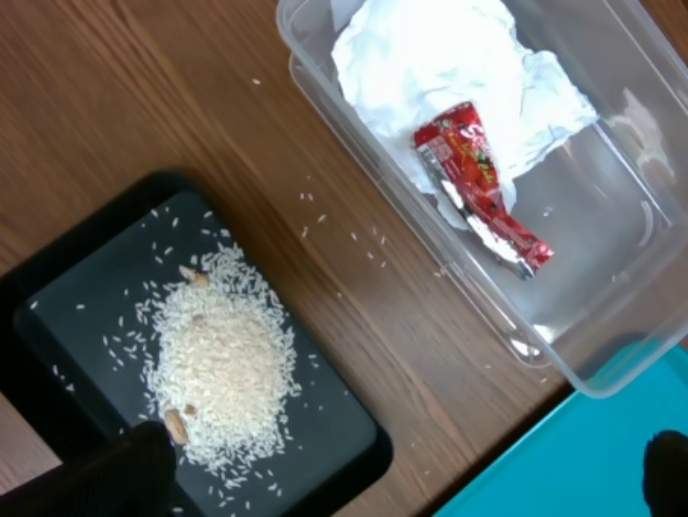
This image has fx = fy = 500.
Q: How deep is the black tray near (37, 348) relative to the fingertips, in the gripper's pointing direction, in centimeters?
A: Approximately 23.0 cm.
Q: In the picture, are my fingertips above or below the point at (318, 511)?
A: Above.
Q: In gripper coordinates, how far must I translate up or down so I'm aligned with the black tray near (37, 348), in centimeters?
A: Down: 13.6 cm.
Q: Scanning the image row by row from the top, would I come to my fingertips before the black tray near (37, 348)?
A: No.
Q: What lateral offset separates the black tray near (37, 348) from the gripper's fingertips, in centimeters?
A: Left: 27.9 cm.
